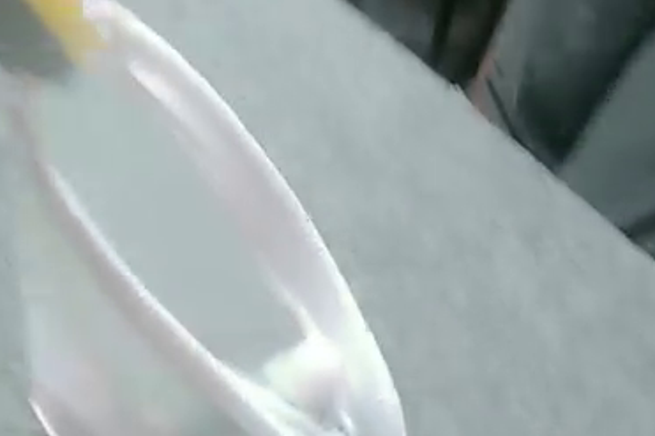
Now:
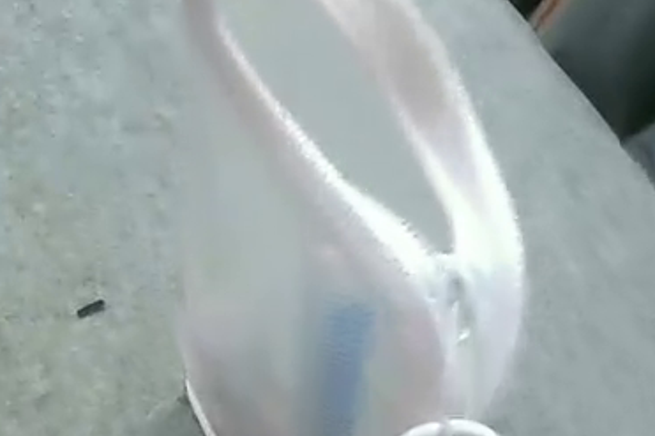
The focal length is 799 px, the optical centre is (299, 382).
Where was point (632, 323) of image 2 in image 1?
[615, 369]
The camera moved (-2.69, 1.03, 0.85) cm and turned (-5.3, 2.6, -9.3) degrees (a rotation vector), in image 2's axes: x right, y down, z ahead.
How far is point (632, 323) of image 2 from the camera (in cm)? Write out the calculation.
Match in image 1: (615, 369)
Lens distortion: small
With the camera's turn undone = (615, 369) rotated by (5.3, -2.6, 9.3) degrees = (579, 344)
Parallax in x = 579 - 632 = -53 px
Pixels from centre = 579 - 299 = 280 px
Depth = (focal length · move right - pixels from centre · move ahead) / parallax = (799 · (-2.69) - 280 · 0.85) / (-53) = (-2149.31 - 238) / (-53) = -2387.31 / (-53) = 45.0 cm
